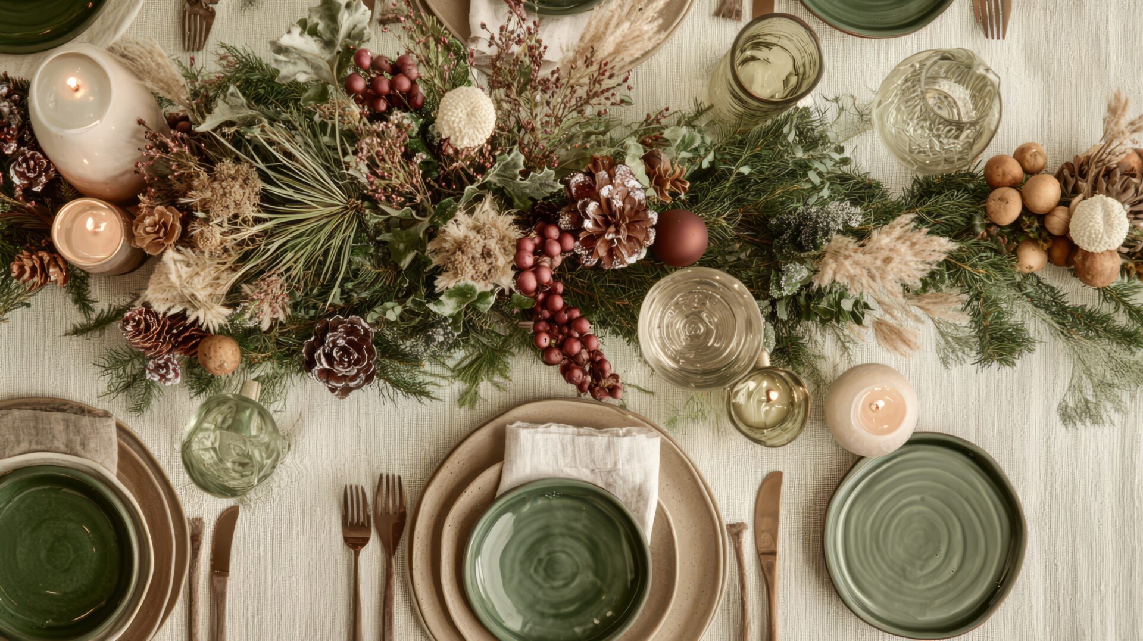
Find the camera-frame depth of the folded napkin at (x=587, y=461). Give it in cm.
72.9
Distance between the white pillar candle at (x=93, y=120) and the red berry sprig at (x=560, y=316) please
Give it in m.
0.390
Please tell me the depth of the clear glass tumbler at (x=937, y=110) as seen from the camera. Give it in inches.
28.8
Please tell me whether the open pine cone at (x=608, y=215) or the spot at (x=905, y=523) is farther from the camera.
spot at (x=905, y=523)
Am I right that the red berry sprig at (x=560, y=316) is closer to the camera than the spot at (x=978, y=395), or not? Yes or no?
Yes
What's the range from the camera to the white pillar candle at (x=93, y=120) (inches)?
24.1
